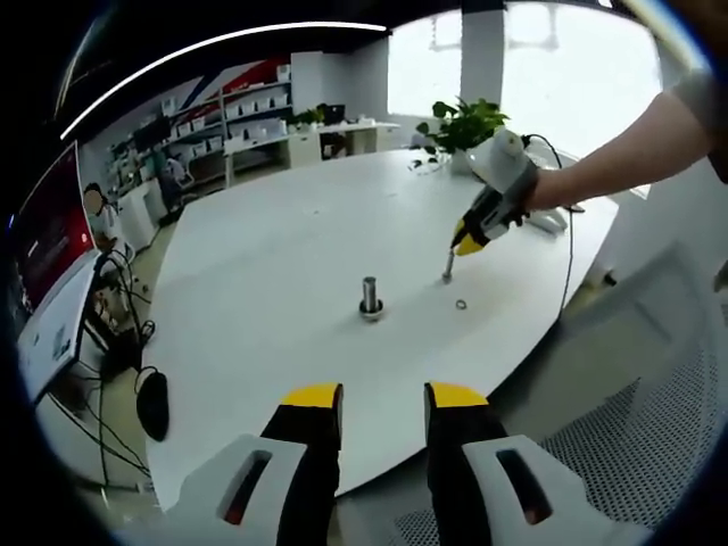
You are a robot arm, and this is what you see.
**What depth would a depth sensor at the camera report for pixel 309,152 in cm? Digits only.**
266.4

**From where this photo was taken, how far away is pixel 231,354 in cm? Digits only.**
29.9

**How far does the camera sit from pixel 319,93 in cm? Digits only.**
396.4

